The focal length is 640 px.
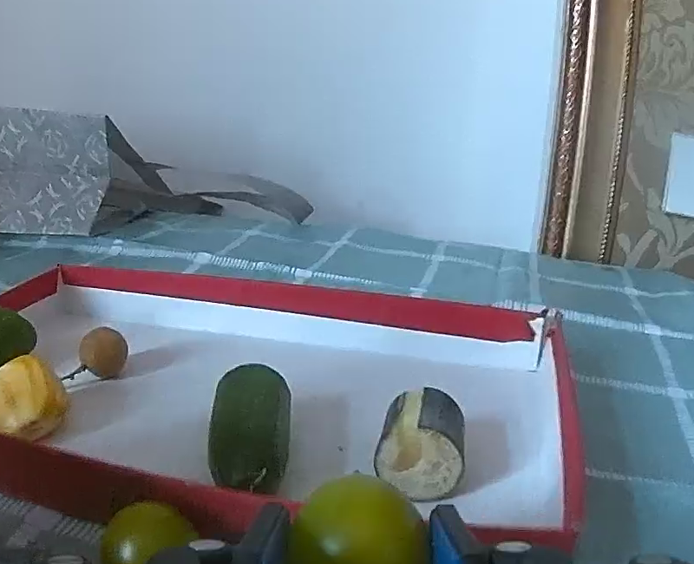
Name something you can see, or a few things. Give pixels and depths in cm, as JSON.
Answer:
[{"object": "green tomato", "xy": [360, 544], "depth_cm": 11.4}, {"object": "red box", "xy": [571, 418], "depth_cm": 25.0}]

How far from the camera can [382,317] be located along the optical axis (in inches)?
14.68

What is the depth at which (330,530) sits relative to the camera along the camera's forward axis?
0.382 feet

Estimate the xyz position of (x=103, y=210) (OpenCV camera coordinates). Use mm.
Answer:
(-232, -73, 588)

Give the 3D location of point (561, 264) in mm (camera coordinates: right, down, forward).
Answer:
(211, -21, 616)

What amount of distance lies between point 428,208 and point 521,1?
0.962 ft

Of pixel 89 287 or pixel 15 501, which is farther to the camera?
pixel 89 287

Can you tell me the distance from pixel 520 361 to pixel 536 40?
530 millimetres

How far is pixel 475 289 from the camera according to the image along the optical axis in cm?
51.9

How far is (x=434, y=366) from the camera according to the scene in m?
0.36

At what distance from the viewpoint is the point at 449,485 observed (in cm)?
24.1

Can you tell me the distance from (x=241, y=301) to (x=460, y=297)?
0.18 metres

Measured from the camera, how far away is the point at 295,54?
80.8 centimetres

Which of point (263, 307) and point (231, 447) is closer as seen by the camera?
point (231, 447)

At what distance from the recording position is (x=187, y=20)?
82.6cm

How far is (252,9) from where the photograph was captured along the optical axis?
80.4 cm

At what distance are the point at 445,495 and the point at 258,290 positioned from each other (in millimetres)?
187

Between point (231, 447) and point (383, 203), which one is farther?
point (383, 203)
